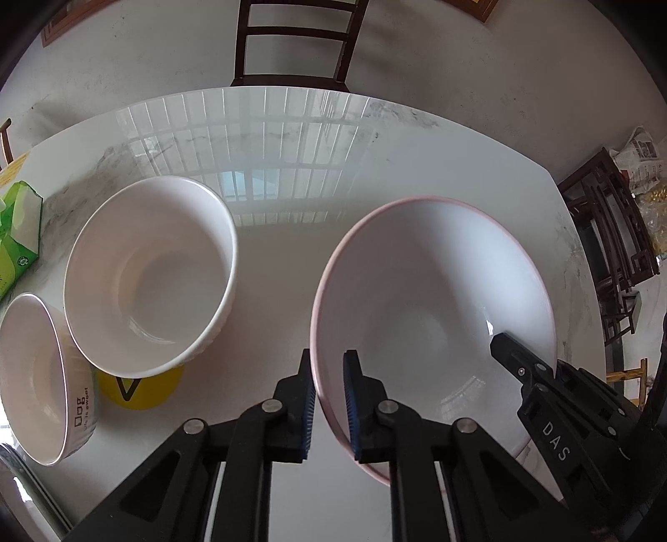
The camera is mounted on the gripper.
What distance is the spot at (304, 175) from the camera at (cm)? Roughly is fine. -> 22 centimeters
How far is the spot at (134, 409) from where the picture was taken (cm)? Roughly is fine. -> 13 centimeters
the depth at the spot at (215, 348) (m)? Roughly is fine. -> 0.16 meters
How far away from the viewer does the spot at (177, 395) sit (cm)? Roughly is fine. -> 14 centimeters
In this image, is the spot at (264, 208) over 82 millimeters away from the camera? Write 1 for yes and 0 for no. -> 1
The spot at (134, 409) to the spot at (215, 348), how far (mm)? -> 84 millimeters
